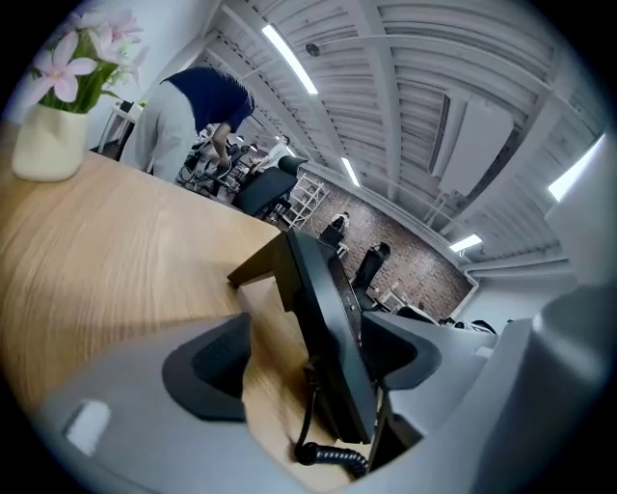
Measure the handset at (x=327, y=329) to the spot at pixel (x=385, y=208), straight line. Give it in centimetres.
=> That's roughly 468.7cm.
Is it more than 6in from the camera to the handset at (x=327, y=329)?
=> No.
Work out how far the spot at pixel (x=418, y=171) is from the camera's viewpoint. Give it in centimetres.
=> Depth: 237.7cm.
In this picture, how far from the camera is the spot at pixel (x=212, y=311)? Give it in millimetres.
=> Around 118mm.
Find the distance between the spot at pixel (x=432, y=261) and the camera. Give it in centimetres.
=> It's roughly 320.8cm from the lens.
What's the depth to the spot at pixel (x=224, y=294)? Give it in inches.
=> That's 5.7in.
